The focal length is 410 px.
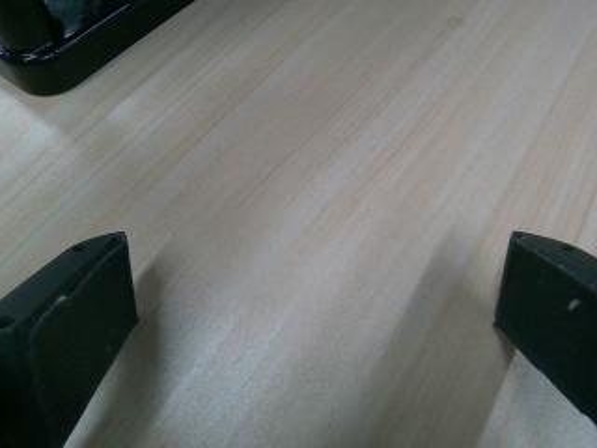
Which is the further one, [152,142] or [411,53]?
[411,53]

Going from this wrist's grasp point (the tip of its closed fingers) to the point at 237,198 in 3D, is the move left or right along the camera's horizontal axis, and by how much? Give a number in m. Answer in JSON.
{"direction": "left", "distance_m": 0.021}

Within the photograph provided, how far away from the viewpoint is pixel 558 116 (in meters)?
0.14

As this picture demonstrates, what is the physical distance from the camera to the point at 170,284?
0.332 ft

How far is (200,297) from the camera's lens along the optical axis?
0.10 metres

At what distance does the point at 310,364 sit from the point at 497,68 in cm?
12.0

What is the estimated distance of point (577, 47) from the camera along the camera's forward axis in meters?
0.15

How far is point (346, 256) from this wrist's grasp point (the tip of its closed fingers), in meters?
0.01

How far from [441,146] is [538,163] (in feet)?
0.10

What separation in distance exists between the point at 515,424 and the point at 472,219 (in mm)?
52

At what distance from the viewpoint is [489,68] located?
14.4 centimetres

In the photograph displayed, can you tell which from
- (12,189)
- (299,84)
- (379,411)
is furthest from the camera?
(299,84)

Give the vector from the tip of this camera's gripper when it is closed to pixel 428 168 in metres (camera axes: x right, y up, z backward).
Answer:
(0.035, 0.024, -0.009)

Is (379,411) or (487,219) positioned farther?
(487,219)

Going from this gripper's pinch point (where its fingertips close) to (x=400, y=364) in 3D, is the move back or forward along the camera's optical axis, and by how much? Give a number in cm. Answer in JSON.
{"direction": "back", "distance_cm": 1.8}

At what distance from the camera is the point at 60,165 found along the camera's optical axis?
0.379 feet

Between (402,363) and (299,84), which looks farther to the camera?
(299,84)

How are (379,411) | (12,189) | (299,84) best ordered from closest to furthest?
(379,411) < (12,189) < (299,84)

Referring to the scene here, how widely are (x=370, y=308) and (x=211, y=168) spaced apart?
0.195ft

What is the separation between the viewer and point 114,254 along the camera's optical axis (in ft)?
0.25

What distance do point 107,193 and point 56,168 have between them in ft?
0.06

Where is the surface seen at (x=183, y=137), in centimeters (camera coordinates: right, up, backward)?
(-3.5, 2.7, -12.3)

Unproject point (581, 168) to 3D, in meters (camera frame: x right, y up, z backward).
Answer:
(0.085, 0.017, -0.126)

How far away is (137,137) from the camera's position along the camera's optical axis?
0.400 ft

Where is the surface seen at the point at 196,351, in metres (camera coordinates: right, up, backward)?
(-0.024, -0.030, -0.094)

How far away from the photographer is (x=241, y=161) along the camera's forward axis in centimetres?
12.0
